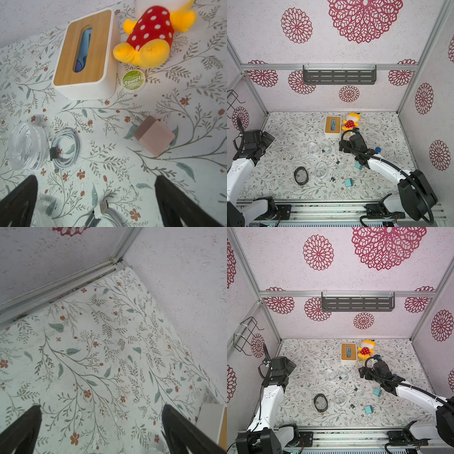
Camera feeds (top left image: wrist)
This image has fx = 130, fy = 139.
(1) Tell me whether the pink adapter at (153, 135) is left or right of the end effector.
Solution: right
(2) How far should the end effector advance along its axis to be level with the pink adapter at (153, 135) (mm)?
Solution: 93 millimetres
